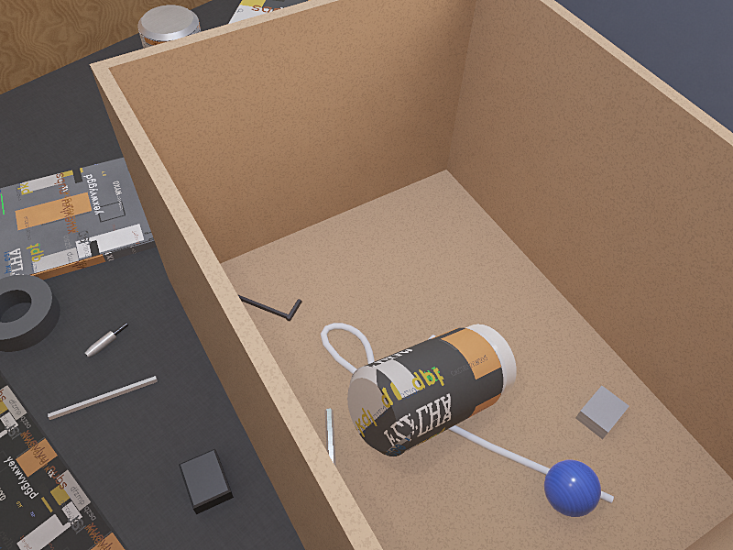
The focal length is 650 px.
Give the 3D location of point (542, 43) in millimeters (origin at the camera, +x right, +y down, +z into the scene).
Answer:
(126, -166, 462)

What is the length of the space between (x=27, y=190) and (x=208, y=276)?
0.407 m

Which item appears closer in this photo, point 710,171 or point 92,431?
point 710,171

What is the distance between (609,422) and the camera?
48.1cm

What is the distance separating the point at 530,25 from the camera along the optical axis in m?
0.466

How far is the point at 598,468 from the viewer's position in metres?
0.473

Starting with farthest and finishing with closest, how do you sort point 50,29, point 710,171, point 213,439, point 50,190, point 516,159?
point 50,29 → point 50,190 → point 516,159 → point 213,439 → point 710,171

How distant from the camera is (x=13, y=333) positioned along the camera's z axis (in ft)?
1.668

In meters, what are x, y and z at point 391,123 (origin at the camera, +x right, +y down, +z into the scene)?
(0.022, -0.132, 0.560)

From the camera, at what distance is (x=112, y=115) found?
1.299ft

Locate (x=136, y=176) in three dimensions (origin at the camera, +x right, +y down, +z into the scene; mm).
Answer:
(-151, -65, 423)

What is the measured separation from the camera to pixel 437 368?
1.407ft

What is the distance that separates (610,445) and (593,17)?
2.037ft

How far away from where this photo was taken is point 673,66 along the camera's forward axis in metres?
0.823

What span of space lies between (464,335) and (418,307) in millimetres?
95

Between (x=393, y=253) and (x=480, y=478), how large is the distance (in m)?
0.214

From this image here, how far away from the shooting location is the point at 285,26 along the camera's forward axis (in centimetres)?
43.3

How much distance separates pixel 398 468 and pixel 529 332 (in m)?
0.164

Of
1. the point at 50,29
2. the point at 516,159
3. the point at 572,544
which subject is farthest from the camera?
the point at 50,29

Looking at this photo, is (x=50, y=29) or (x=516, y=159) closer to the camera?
(x=516, y=159)

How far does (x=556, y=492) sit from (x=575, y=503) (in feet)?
0.044

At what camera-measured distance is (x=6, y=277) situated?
54.0 centimetres

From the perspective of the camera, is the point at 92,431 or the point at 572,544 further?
the point at 92,431
